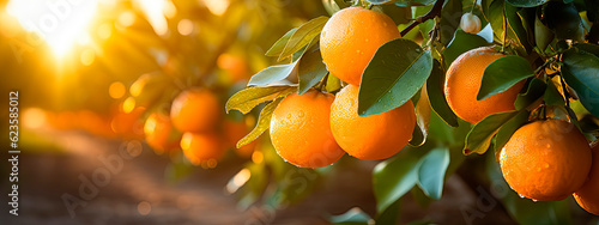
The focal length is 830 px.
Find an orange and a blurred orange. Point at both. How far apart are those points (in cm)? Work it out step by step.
Orange: at (546, 160), depth ≈ 69.9 cm
Blurred orange: at (161, 133), depth ≈ 148.4 cm
Offset in the image plane ≈ 45.7 cm
Depth offset = 148.4 - 69.9 = 78.5 cm
Distance = sqrt(offset in the image plane^2 + depth offset^2) = sqrt(45.7^2 + 78.5^2) = 90.8 cm
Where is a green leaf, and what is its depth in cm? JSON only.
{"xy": [393, 77], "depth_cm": 68.5}
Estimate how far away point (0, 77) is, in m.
1.97
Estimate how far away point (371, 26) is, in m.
0.70
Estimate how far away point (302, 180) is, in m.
1.75
